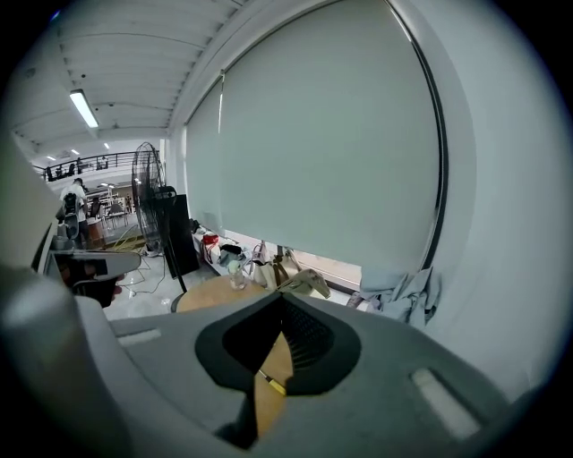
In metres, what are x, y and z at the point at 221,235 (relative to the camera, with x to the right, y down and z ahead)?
(-0.786, 0.131, 1.621)

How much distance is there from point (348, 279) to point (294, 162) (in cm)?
87.4

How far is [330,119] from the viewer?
58.3 cm

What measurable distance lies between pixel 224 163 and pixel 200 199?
3.004 feet

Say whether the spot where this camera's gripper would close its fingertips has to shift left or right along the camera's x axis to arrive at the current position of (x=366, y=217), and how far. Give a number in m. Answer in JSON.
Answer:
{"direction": "right", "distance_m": 0.418}

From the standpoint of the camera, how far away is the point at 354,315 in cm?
6.7

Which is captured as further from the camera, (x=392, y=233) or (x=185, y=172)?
(x=185, y=172)

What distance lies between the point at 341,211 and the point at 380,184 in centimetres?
23.3

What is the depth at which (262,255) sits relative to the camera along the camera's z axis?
2.983 feet

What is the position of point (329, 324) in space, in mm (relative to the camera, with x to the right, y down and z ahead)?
(25, 55, 63)

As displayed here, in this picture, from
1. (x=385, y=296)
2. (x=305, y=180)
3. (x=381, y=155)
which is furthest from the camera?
(x=305, y=180)

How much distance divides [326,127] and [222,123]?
3.856 feet

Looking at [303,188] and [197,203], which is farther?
[197,203]

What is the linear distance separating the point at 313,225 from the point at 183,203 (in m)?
1.567

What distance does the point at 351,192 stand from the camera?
627 mm

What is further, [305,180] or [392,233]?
[305,180]

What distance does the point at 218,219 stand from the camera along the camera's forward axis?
62.74 inches

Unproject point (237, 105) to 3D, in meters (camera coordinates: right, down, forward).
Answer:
(-0.425, -1.117, 0.969)

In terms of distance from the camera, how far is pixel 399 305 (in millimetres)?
327

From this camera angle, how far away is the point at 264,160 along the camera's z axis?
3.007 feet

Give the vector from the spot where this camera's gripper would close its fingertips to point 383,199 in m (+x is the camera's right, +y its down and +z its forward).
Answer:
(0.473, -0.172, 0.434)

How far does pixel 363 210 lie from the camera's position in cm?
61.1

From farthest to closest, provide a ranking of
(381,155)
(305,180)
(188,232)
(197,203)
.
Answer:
1. (197,203)
2. (188,232)
3. (305,180)
4. (381,155)

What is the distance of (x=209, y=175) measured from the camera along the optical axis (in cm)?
152.4

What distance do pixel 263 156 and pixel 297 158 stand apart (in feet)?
0.967

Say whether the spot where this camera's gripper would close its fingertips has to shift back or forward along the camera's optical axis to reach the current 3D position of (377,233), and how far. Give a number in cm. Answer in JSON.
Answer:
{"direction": "forward", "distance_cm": 48.3}

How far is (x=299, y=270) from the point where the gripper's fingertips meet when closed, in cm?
87.8
